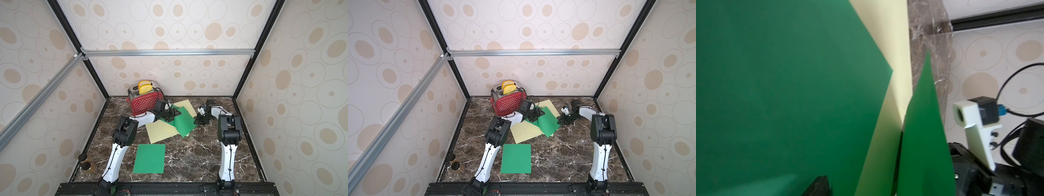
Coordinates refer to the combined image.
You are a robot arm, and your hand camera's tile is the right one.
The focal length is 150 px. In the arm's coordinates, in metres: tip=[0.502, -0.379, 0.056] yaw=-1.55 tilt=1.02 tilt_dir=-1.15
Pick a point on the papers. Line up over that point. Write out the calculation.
Papers: at (760, 72)
Where the gripper would land: (837, 164)
Error right in the picture ~ -0.046 m
Error up in the picture ~ 0.066 m
Picture right, in the arm's axes = (cos(yaw), sin(yaw)) = (cos(-1.55), sin(-1.55)) = (0.021, -1.000)
Picture up, in the arm's axes = (-sin(yaw), cos(yaw)) = (1.000, 0.021)
Move = error right * picture right + error up * picture up = -0.046 * (0.021, -1.000) + 0.066 * (1.000, 0.021) = (0.065, 0.047) m
New position = tip + move = (0.502, -0.379) + (0.065, 0.047) = (0.567, -0.332) m
Distance to move = sqrt(0.065**2 + 0.047**2) = 0.080 m
Lined up before the move (within 0.02 m)? 0.080 >= 0.02, so no
